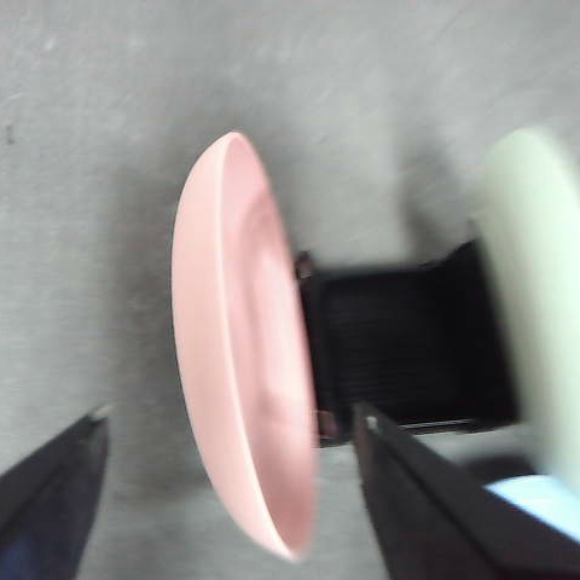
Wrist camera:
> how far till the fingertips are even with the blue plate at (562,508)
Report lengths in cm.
To be level with the blue plate at (562,508), the gripper must still advance 17.5 cm.
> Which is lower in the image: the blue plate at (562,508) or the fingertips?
In the image, the blue plate at (562,508) appears lower than the fingertips.
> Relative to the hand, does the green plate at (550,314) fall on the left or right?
The green plate at (550,314) is positioned to the gripper's right.
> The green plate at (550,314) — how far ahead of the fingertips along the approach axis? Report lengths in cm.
Moving straight along its axis, the tool tip reaches the level of the green plate at (550,314) after 8.9 cm.
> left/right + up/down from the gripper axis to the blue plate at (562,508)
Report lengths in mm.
To line the gripper up with the blue plate at (562,508) in its own frame, it should move 209 mm right and 182 mm down.
